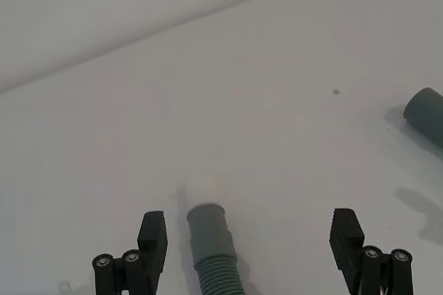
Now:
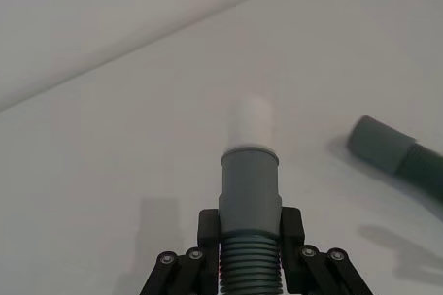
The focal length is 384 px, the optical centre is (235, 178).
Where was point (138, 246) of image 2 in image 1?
[201, 177]
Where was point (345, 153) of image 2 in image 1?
[402, 122]
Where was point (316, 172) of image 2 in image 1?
[368, 136]
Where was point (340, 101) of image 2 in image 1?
[410, 72]
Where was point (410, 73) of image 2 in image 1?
out of view
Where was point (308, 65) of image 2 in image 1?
[386, 34]
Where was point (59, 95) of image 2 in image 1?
[157, 45]
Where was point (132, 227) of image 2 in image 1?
[199, 161]
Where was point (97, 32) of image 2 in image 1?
out of view
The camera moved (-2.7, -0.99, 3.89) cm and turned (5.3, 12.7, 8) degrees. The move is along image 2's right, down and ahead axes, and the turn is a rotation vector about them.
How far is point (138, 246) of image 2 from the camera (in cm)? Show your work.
Same point in image 1: (201, 177)
Lens distortion: small
Without the rotation = (201, 177) rotated by (-5.3, -12.7, -8) degrees = (115, 225)
Disparity in x = 115 - 138 = -23 px
Pixels from centre = 115 - 235 = -120 px
Depth = (focal length * move right - pixels from centre * move ahead) / disparity = (384 * (-2.7) - (-120) * 3.89) / (-23) = (-1036.8 - (-466.8)) / (-23) = -570 / (-23) = 24.8 cm
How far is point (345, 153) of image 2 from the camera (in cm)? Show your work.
Same point in image 1: (402, 122)
Lens distortion: small
Without the rotation = (402, 122) rotated by (-5.3, -12.7, -8) degrees = (301, 145)
Disparity in x = 301 - 345 = -44 px
Pixels from centre = 301 - 235 = 66 px
Depth = (focal length * move right - pixels from centre * move ahead) / disparity = (384 * (-2.7) - 66 * 3.89) / (-44) = (-1036.8 - 256.74) / (-44) = -1293.54 / (-44) = 29.4 cm
